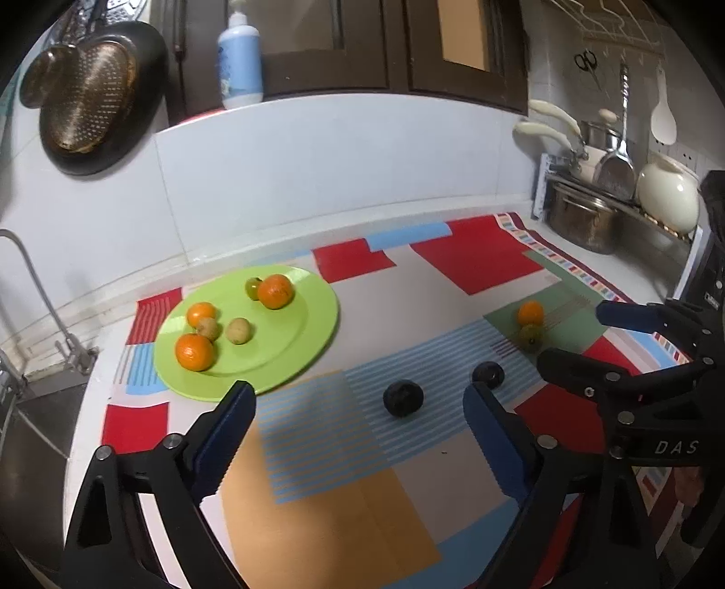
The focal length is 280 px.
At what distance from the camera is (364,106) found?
1.049ft

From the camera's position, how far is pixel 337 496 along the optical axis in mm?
154

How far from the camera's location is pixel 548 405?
7.52 inches

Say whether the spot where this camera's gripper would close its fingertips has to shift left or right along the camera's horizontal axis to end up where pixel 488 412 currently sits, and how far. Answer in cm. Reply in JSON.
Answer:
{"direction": "right", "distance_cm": 4.4}

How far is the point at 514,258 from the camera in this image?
0.391 m

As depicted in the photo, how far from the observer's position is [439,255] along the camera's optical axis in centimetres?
40.4

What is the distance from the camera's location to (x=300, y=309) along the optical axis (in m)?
0.306

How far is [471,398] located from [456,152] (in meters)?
0.456

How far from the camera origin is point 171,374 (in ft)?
0.722

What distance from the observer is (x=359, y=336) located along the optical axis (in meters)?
0.278

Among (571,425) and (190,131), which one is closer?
(571,425)

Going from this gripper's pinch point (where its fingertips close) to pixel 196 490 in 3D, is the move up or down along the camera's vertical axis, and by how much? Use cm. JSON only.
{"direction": "down", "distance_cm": 1.7}

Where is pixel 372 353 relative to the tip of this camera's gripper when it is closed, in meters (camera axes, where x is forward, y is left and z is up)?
(0.128, -0.012, -0.008)

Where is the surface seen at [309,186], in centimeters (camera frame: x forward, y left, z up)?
(36.6, 7.1, 17.3)

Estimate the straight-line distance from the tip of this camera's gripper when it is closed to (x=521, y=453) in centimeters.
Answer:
8.4

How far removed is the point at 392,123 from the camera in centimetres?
34.8

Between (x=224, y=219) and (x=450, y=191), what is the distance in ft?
1.252

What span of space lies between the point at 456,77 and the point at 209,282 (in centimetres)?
57.2

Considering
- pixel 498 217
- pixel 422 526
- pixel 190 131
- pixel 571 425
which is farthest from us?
pixel 498 217

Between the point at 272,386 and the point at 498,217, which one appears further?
the point at 498,217

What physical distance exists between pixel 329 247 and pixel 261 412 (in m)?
0.267

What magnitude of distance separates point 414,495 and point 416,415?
66 millimetres

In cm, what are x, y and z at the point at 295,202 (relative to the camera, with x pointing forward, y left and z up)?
(37.1, 9.2, 15.1)

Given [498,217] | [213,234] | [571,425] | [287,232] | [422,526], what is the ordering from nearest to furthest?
[422,526] → [571,425] → [213,234] → [287,232] → [498,217]

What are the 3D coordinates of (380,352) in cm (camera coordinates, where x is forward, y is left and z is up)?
(25.9, -2.0, -4.2)

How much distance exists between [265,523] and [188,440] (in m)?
0.124

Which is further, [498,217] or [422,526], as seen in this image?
[498,217]
